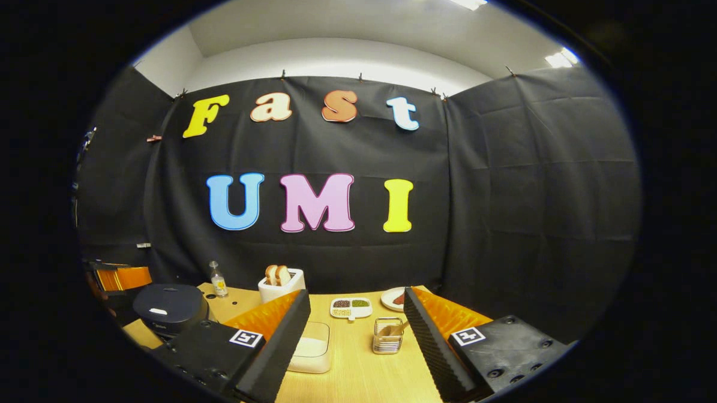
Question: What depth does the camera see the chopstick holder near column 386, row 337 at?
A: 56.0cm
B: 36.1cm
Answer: B: 36.1cm

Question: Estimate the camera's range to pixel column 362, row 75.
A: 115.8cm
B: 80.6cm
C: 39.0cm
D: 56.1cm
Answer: A: 115.8cm

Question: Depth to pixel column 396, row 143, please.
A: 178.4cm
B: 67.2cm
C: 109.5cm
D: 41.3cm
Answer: C: 109.5cm

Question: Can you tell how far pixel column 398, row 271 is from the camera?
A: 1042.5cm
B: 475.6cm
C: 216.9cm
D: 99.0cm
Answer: D: 99.0cm

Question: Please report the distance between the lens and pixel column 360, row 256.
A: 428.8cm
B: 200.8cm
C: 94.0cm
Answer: C: 94.0cm

